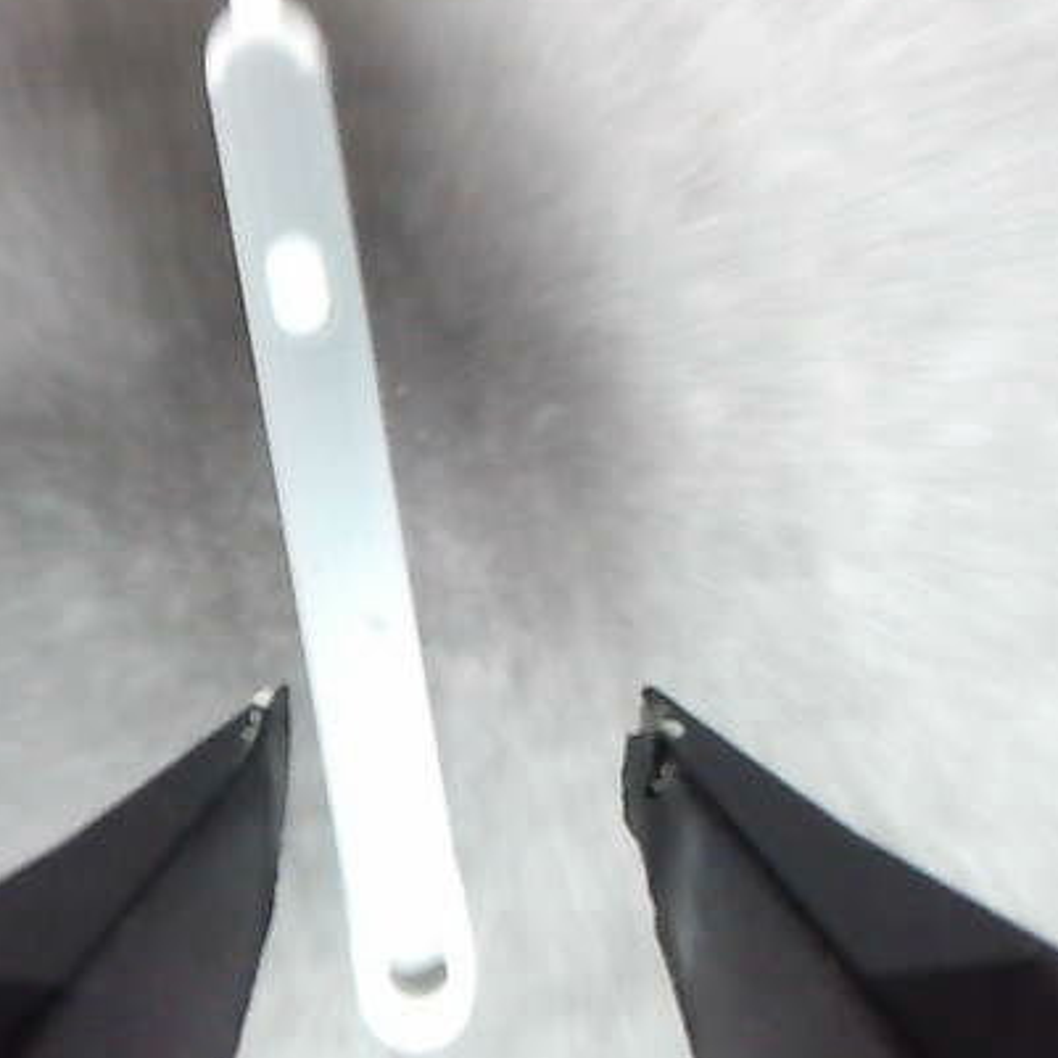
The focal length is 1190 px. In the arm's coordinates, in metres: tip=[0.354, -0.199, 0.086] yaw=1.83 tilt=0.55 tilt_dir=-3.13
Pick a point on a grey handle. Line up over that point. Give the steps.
Grey handle: at (341, 542)
Where the gripper would land: (404, 723)
Gap right in the image ≈ -0.011 m
Gap up in the image ≈ 0.029 m
Image right, in the arm's axes = (cos(yaw), sin(yaw)) = (cos(1.83), sin(1.83)) = (-0.256, 0.967)
Image up, in the arm's axes = (-sin(yaw), cos(yaw)) = (-0.967, -0.256)
Move = gap right × image right + gap up × image up = -0.011 × (-0.256, 0.967) + 0.029 × (-0.967, -0.256) = (-0.025, -0.018) m
Goal = tip + move = (0.354, -0.199) + (-0.025, -0.018) = (0.329, -0.217) m
Distance to move = √((-0.025)² + (-0.018)²) = 0.031 m
Lined up to begin with (within 0.02 m)? 0.031 ≥ 0.02, so no
